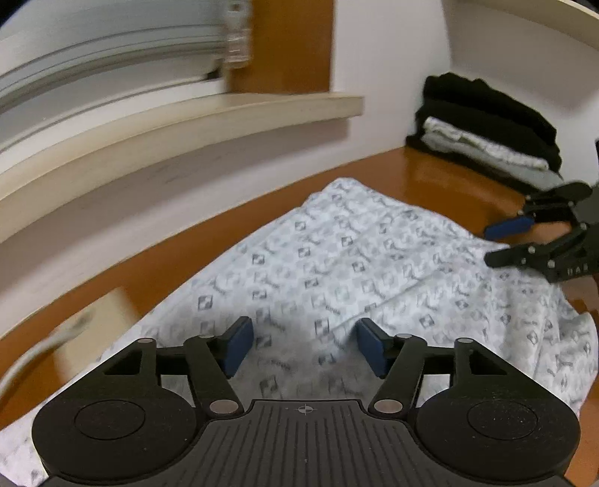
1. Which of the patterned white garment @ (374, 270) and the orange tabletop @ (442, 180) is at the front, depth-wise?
the patterned white garment
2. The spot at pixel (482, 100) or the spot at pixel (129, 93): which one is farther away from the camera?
the spot at pixel (482, 100)
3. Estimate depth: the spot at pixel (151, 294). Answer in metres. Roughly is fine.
0.19 m
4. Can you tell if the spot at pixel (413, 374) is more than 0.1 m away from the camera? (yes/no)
no
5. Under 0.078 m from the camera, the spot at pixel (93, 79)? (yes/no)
no
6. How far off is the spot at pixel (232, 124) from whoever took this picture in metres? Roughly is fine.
0.22 m
